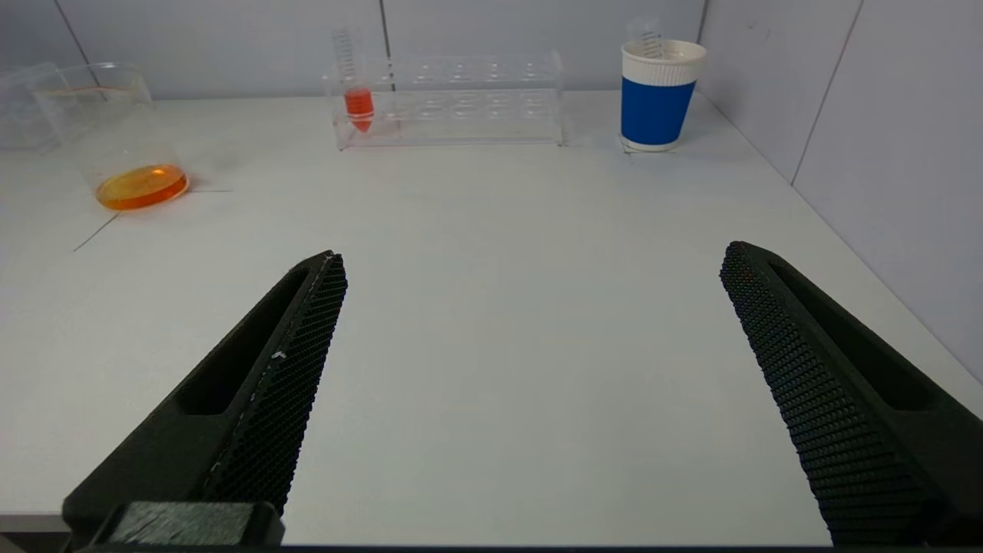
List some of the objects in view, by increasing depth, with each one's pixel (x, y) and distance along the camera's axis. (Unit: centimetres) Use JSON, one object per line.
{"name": "clear plastic cup", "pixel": [104, 114], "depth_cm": 39.7}
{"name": "blue paper cup", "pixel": [656, 94], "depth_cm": 45.9}
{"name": "clear plastic tube", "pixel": [359, 104], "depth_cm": 51.1}
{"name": "clear plastic container", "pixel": [431, 100], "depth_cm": 57.3}
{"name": "clear plastic tube", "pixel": [646, 32], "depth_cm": 62.9}

